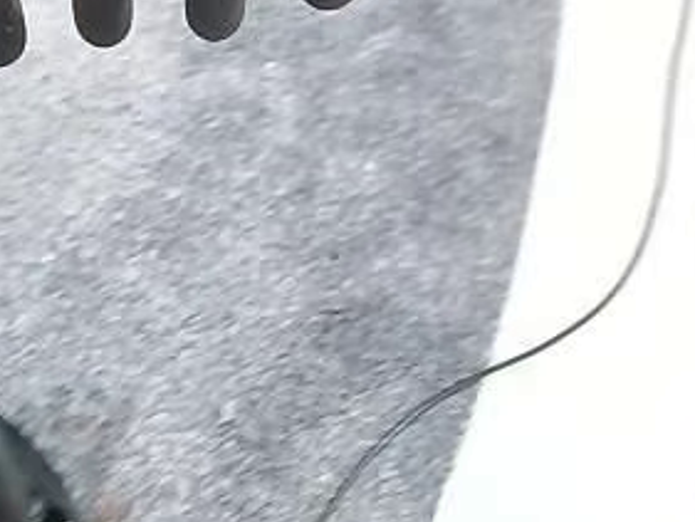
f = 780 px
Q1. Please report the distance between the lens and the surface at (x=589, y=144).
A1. 81.2 centimeters

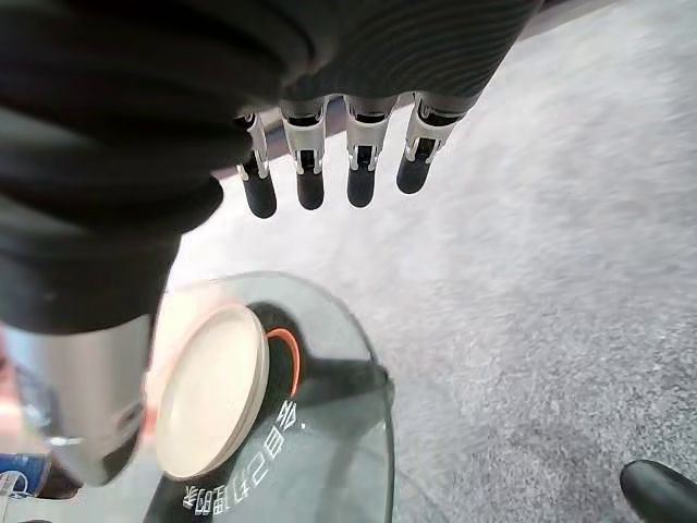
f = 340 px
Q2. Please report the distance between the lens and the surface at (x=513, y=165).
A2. 73.7 centimeters

